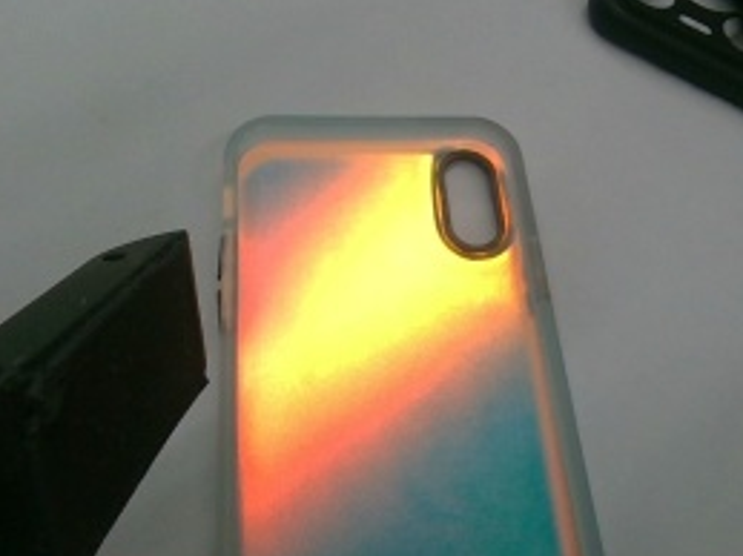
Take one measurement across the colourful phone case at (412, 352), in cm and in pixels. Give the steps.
Physical size ≈ 8.0 cm
Edge pixels: (219, 352), (560, 352)
Size in the image = 560 - 219 = 341 px
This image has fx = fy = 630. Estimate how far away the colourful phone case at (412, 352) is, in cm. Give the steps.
Distance = focal length × physical size / size in the image = 630 × 8.0 / 341 = 14.8 cm
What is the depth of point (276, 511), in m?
0.125
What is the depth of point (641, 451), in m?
0.146
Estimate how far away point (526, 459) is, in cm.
14.0
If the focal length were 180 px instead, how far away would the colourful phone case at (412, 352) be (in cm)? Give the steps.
Distance = focal length × physical size / size in the image = 180 × 8.0 / 341 = 4.2 cm
